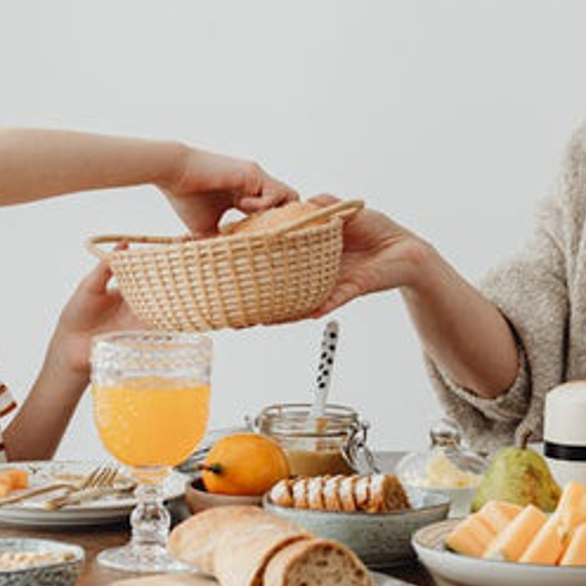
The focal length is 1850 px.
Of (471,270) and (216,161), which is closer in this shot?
(216,161)

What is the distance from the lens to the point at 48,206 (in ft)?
9.59

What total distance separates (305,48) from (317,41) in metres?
0.02

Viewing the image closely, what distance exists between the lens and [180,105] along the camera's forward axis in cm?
287

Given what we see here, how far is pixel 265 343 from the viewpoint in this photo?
2.88m

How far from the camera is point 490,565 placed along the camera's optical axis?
1.30 m

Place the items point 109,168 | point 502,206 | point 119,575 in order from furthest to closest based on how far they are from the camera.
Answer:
point 502,206 > point 109,168 > point 119,575

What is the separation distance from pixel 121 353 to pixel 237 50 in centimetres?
138

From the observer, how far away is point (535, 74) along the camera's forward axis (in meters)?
2.72

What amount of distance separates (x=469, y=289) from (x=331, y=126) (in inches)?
26.6

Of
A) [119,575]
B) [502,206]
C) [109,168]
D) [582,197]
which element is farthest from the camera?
[502,206]

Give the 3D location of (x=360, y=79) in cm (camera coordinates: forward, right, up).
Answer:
(279, 10, 32)

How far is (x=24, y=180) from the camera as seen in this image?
65.8 inches

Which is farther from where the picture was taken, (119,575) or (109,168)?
(109,168)

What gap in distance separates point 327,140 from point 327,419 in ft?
3.44

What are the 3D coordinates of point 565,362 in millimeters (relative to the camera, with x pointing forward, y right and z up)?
(2315, 342, -87)

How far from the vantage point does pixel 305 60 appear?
2.81m

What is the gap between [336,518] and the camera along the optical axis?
1.47 metres

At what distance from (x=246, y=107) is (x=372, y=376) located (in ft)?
1.49

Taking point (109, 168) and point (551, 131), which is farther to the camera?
point (551, 131)

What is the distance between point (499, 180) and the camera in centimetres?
275

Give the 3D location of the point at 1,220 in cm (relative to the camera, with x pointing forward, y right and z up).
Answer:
(294, -46, 11)

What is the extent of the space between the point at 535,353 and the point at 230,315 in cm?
68
